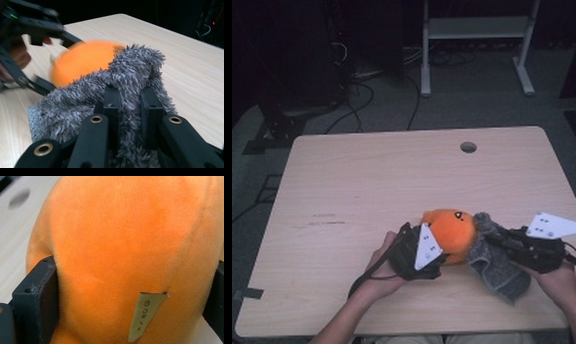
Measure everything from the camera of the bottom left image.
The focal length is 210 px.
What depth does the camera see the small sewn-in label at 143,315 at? The camera is 7.5 centimeters from the small sewn-in label at 143,315.
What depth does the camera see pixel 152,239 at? The camera is 7.2 centimeters from pixel 152,239.
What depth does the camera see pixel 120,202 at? The camera is 7.7 centimeters from pixel 120,202.
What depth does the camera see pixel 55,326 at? The camera is 8.3 centimeters from pixel 55,326.
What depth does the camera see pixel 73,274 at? The camera is 8.1 centimeters from pixel 73,274.
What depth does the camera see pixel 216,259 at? The camera is 7.7 centimeters from pixel 216,259.
